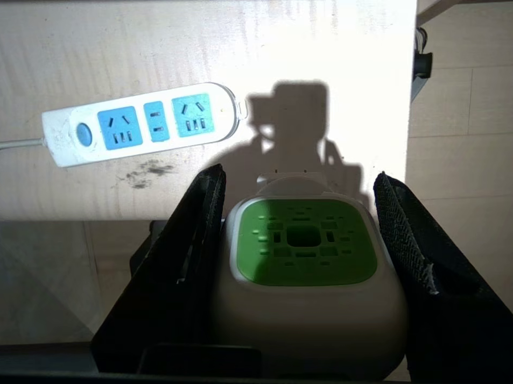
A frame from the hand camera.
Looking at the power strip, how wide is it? 5.4 centimeters
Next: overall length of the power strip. 19.8 centimeters
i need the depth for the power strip 32.6 centimeters
